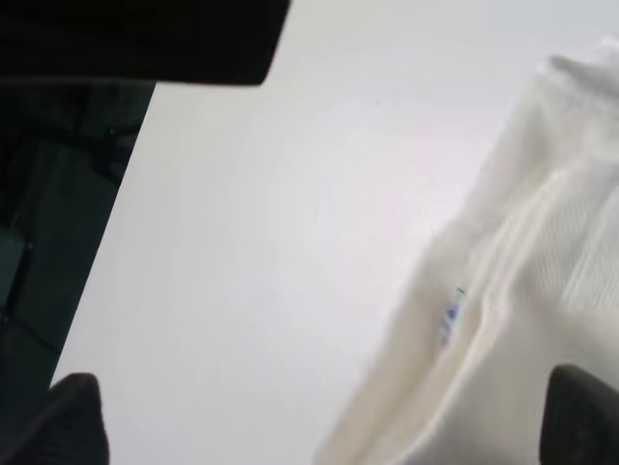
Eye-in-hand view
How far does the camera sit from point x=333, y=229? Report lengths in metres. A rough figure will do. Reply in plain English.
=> The depth of point x=333, y=229 is 0.32 metres.
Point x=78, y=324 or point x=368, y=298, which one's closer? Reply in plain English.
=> Of point x=368, y=298 and point x=78, y=324, the shallower in depth is point x=368, y=298.
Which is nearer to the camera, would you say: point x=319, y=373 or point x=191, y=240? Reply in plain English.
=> When point x=319, y=373 and point x=191, y=240 are compared by distance to the camera, the closer is point x=319, y=373.
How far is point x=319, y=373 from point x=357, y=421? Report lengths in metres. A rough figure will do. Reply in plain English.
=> distance from point x=319, y=373 to point x=357, y=421 is roughly 0.04 metres
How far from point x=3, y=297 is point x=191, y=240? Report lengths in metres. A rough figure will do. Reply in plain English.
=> The 3D distance between point x=191, y=240 and point x=3, y=297 comes to 2.37 metres.
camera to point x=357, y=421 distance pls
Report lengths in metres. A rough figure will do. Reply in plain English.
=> Seen from the camera, point x=357, y=421 lies at a depth of 0.28 metres.
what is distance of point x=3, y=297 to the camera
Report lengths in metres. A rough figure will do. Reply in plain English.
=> Looking through the camera, point x=3, y=297 is about 2.48 metres away.
